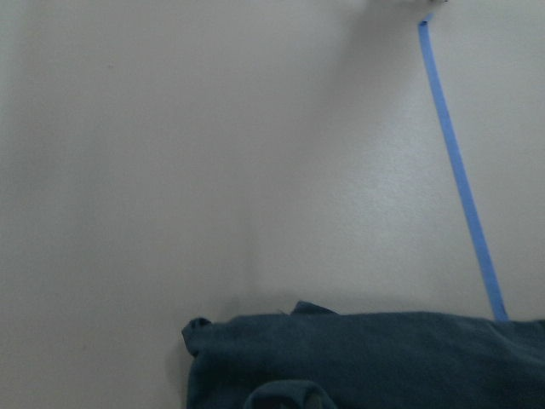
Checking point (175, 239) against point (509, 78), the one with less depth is point (175, 239).
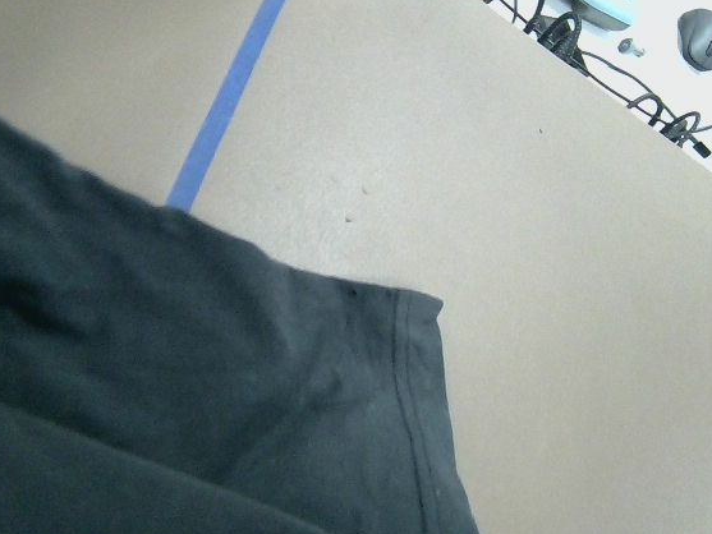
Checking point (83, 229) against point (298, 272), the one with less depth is point (83, 229).
